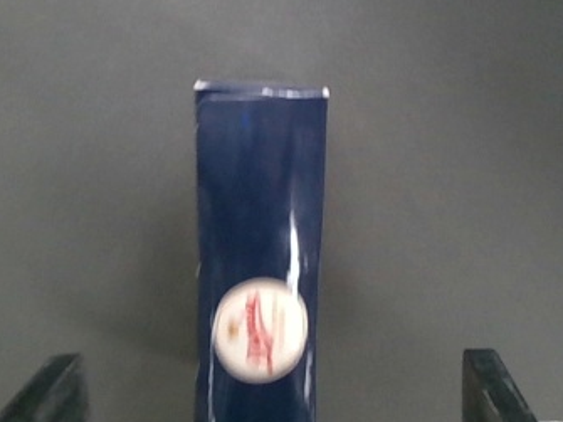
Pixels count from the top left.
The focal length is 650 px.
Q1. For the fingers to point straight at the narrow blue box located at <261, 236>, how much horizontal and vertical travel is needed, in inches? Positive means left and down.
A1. (+0.2, -0.5)

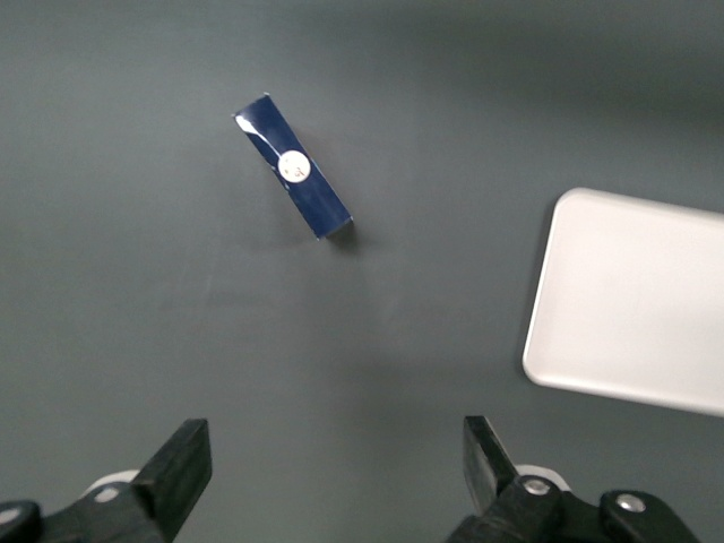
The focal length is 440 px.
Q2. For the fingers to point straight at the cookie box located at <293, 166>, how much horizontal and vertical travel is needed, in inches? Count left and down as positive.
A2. (+2.4, -4.6)

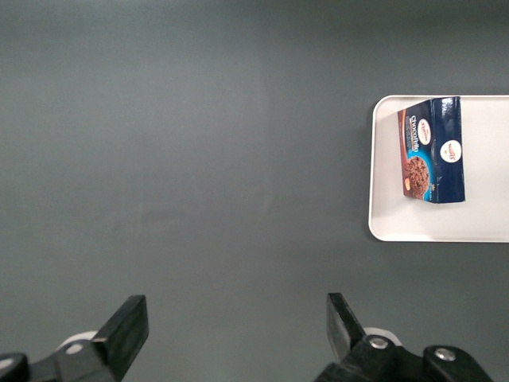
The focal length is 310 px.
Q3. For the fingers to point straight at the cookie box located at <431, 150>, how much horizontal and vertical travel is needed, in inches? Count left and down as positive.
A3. (-10.7, -2.7)

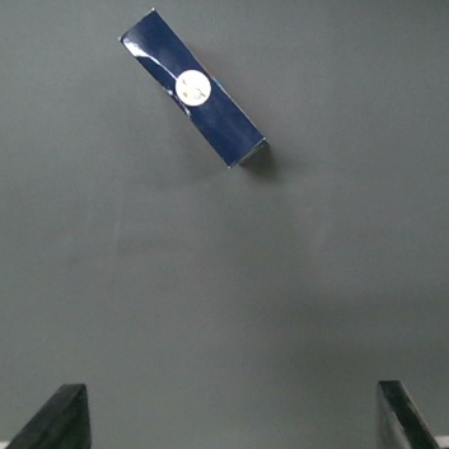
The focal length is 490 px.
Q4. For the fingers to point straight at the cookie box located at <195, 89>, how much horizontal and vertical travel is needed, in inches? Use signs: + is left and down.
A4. (+1.9, -4.9)

